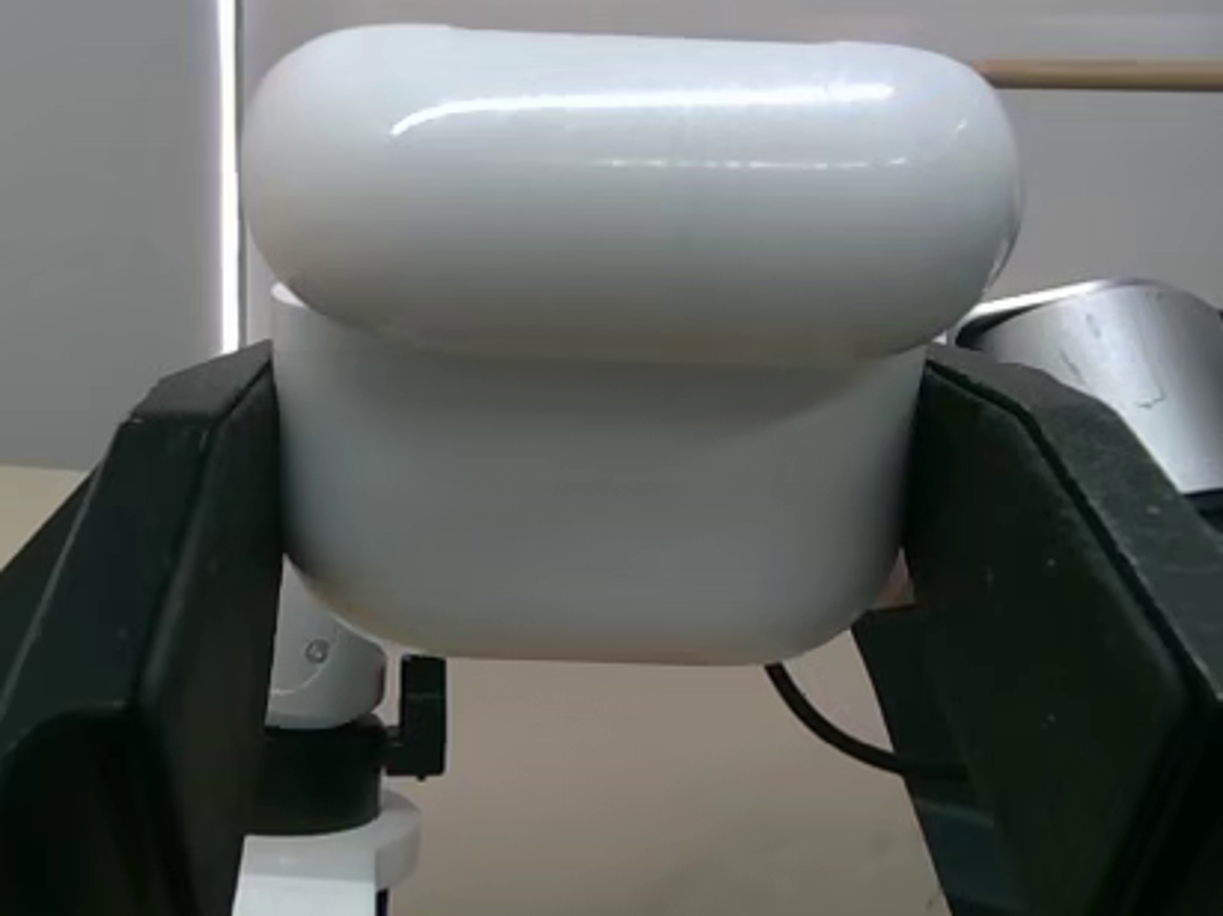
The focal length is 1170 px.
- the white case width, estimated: 5 centimetres
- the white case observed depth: 9 centimetres
